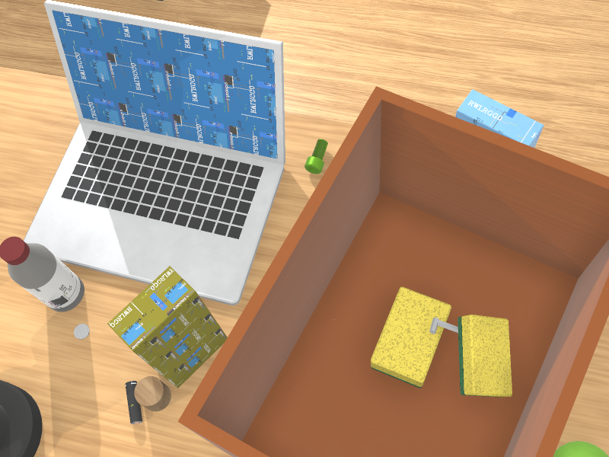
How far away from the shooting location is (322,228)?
29.65 inches

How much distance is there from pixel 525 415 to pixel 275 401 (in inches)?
11.34

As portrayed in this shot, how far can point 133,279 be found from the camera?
92.6 cm

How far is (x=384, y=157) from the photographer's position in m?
0.86

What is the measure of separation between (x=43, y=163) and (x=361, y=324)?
51.9 cm

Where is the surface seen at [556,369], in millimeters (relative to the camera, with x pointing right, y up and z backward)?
(252, -140, -702)

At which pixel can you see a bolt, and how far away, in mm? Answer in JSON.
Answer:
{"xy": [317, 158], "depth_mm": 954}

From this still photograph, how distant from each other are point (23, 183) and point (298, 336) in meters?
0.46

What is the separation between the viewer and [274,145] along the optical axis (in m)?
0.95

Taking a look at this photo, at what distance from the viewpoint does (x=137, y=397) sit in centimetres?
82.8

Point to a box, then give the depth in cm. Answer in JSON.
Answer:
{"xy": [170, 327], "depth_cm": 73.1}

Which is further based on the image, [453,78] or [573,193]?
[453,78]

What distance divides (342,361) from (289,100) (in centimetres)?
112.2

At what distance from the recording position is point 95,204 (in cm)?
96.7

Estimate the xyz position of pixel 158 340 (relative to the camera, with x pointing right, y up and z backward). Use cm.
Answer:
(-15.1, -11.6, -72.9)

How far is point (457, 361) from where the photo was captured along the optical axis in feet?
2.77

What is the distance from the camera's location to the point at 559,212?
767mm

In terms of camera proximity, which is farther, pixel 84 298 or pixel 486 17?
pixel 486 17

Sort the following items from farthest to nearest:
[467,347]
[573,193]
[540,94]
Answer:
[540,94] > [467,347] > [573,193]
